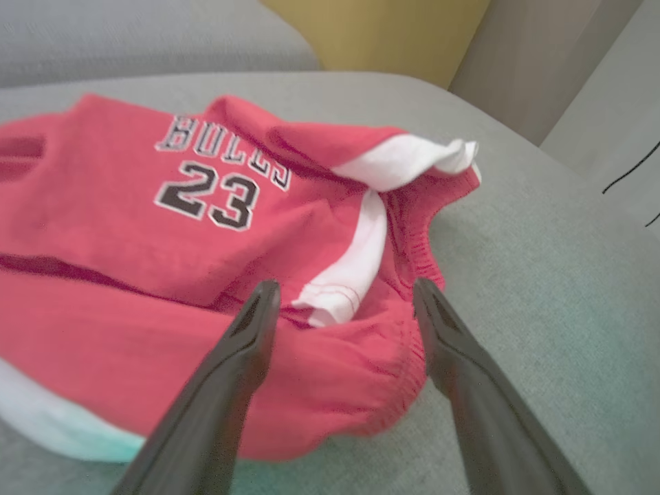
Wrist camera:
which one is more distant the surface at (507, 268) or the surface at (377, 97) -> The surface at (377, 97).
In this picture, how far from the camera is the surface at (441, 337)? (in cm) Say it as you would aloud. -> Eight centimetres.
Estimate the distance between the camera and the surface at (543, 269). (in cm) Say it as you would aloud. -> Twenty-six centimetres.
